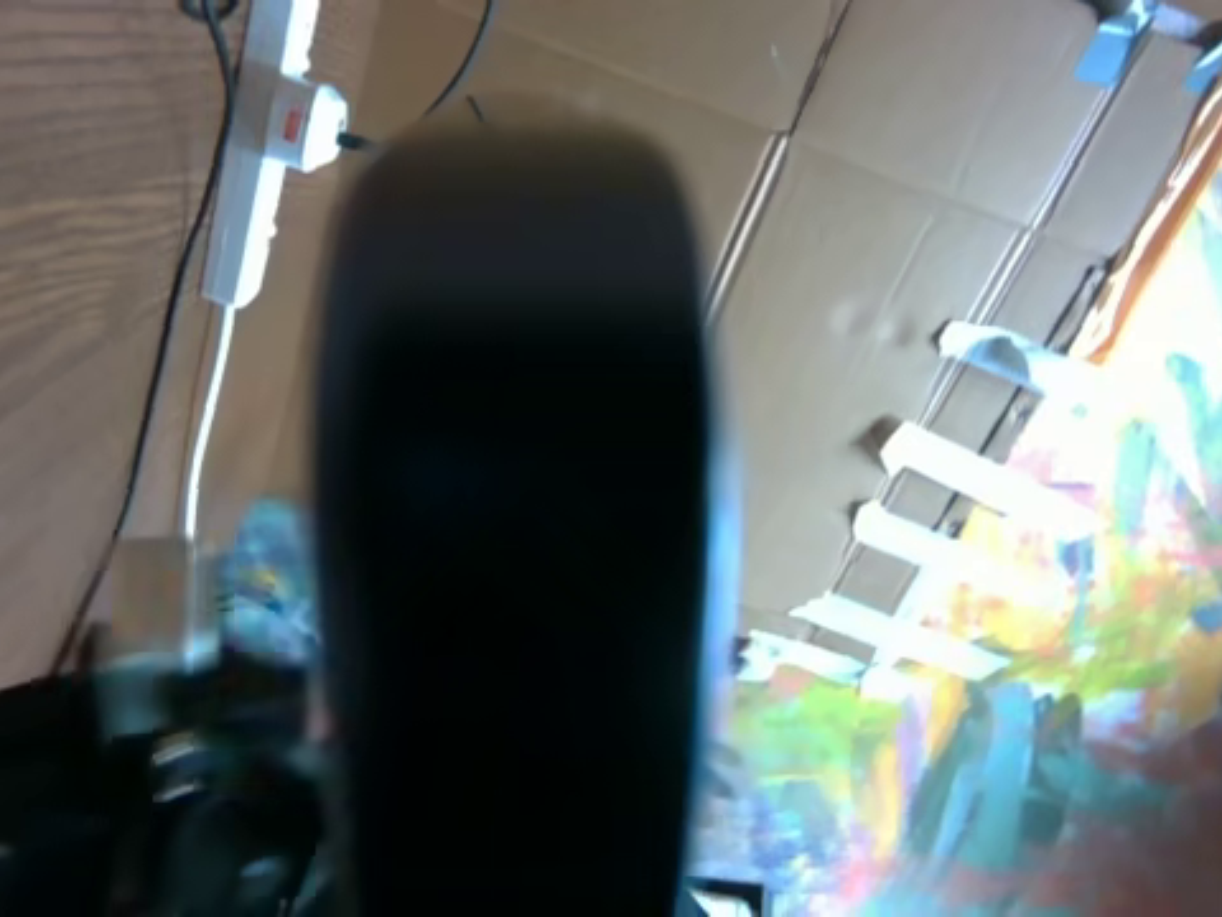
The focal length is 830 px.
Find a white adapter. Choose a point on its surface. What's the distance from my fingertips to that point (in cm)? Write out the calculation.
Where the fingertips would meet: at (512, 753), depth ≈ 9.5 cm
White adapter: at (291, 118), depth ≈ 47.9 cm
Ahead = object depth − fingertip depth = 47.9 − 9.5 = 38.4 cm
Right of the fingertips ≈ -13.3 cm
Down from the fingertips ≈ -23.2 cm
Straight-line distance = √(ahead² + right² + down²) = √(38.4² + (-13.3)² + (-23.2)²) = 46.8 cm
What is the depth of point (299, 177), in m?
0.694
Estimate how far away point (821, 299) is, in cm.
97.6
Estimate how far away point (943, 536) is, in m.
1.113
